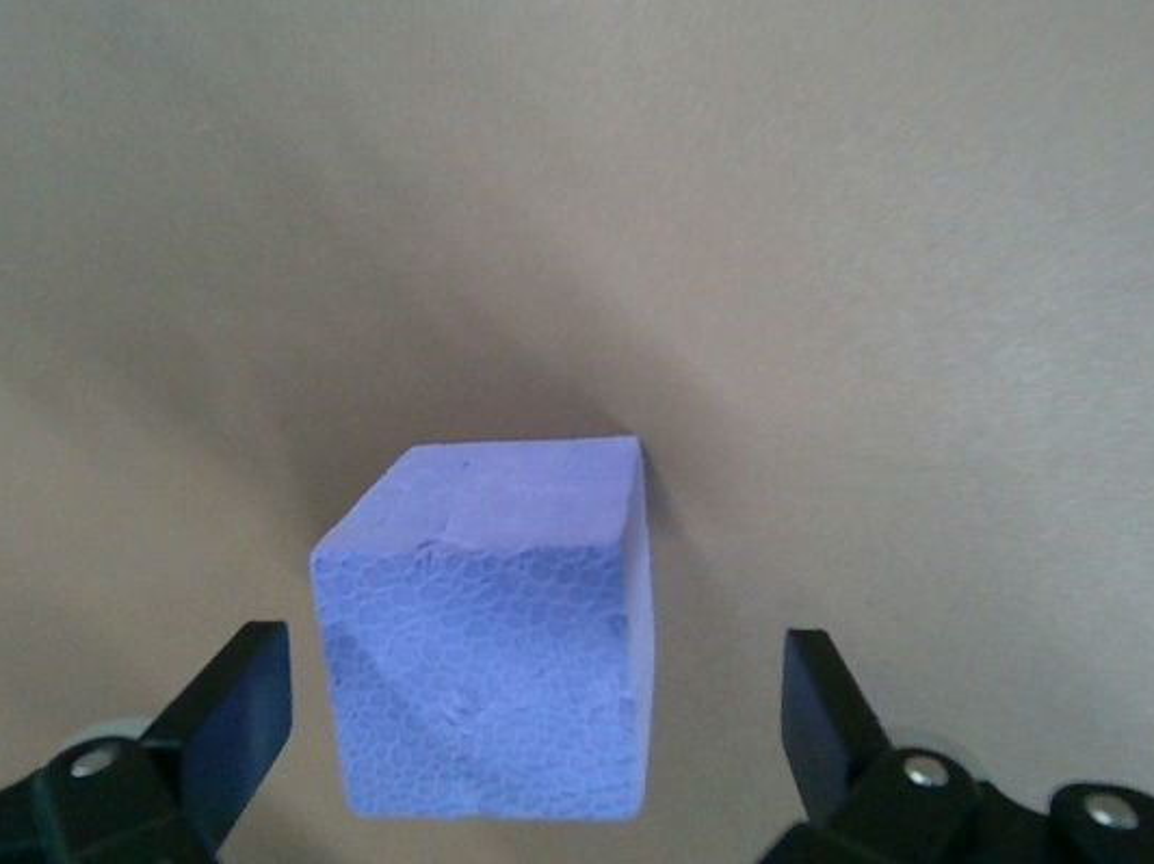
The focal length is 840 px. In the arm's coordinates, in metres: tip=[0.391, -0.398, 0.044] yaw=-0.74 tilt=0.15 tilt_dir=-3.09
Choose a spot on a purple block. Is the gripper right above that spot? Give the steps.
Purple block: pixel (486, 581)
Spot straight below the gripper: (538, 670)
Error right in the picture ≈ -0.005 m
Error up in the picture ≈ 0.026 m
Picture right, in the arm's axes = (cos(yaw), sin(yaw)) = (cos(-0.74), sin(-0.74)) = (0.738, -0.674)
Picture up, in the arm's axes = (-sin(yaw), cos(yaw)) = (0.674, 0.738)
Move = error right × picture right + error up × picture up = -0.005 × (0.738, -0.674) + 0.026 × (0.674, 0.738) = (0.014, 0.023) m
New position = tip + move = (0.391, -0.398) + (0.014, 0.023) = (0.405, -0.375) m
Length of the move = √(0.014² + 0.023²) = 0.027 m
Lined up (within 0.02 m)? 0.027 ≥ 0.02, so no
